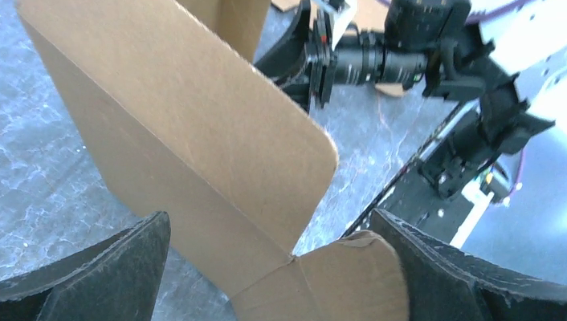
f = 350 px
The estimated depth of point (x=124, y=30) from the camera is 14.2 cm.
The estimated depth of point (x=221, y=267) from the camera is 27.6 cm.
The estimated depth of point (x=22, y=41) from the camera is 43.4 cm.
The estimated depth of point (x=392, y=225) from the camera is 12.0 cm.
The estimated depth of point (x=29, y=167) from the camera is 37.3 cm.
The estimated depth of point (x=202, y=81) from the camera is 13.5 cm.
